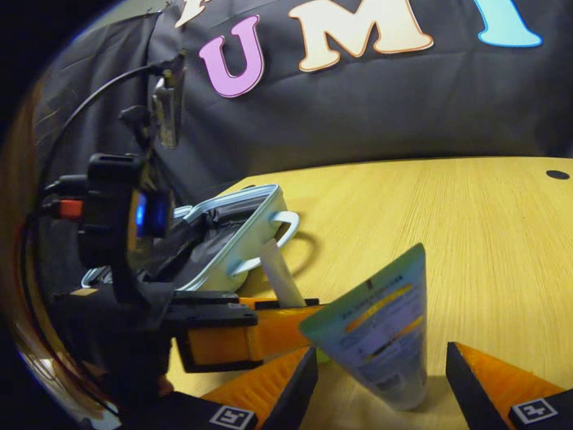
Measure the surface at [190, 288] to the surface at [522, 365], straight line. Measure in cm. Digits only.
34.9
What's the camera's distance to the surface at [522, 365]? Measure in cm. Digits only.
10.5
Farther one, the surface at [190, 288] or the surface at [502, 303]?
surface at [190, 288]
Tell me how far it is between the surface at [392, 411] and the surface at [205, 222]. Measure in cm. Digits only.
57.2
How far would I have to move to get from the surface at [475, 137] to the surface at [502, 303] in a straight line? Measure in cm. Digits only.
55.5
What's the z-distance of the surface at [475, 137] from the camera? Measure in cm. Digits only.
51.7
